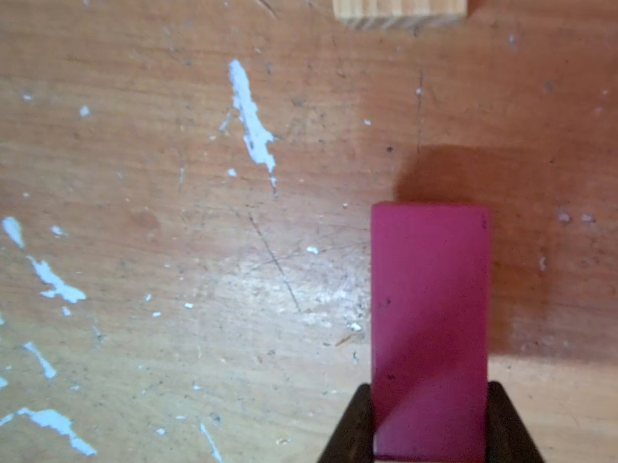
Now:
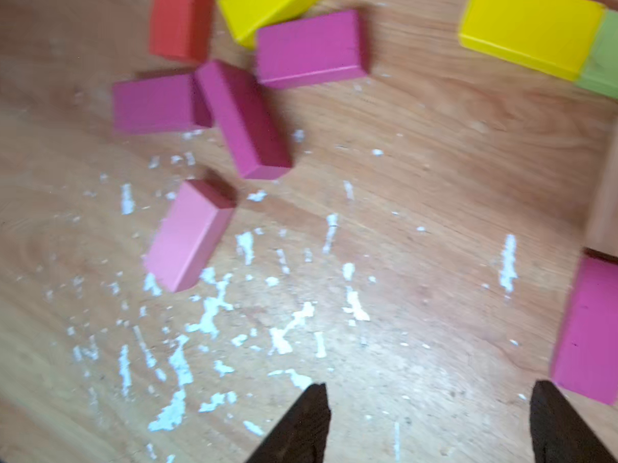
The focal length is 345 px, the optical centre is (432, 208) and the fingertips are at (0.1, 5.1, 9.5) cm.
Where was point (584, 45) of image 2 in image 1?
out of view
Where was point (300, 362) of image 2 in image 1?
[29, 394]
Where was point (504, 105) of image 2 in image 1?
out of view
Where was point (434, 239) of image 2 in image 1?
[115, 122]
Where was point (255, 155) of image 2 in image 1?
out of view
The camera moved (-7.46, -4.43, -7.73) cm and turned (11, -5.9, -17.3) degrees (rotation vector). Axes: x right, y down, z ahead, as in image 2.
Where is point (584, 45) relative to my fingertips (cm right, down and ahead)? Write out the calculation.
Same point in image 1: out of view, so can't triangulate
Depth ≈ 15.7 cm
Right of the camera ≈ 6.9 cm
Down from the camera ≈ -6.9 cm
From the fingertips = (right, down, depth) - fingertips = (6.9, -6.9, 15.7) - (0.1, 5.1, 9.5) = (6.8, -12.0, 6.2) cm
Would the fingertips close on that exact spot? no
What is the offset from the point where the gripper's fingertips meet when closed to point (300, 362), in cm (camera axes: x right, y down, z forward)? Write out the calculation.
Same point in image 1: (29, 394)
Lens distortion: small
Corrected for the turn = (29, 394) rotated by (-11, 5.9, 17.3) degrees = (31, 333)
Parallax in x = 31 - 300 = -269 px
Pixels from centre = 31 - 432 = -401 px
Depth = (focal length × move right - pixels from centre × move ahead) / parallax = (345 × (-7.46) - (-401) × (-7.73)) / (-269) = (-2573.7 - 3099.73) / (-269) = -5673.43 / (-269) = 21.1 cm
Right of the camera ≈ -8.1 cm
Down from the camera ≈ 8.8 cm
From the fingertips = (right, down, depth) - fingertips = (-8.1, 8.8, 21.1) - (0.1, 5.1, 9.5) = (-8.2, 3.7, 11.6) cm
Would the fingertips close on that exact spot? no
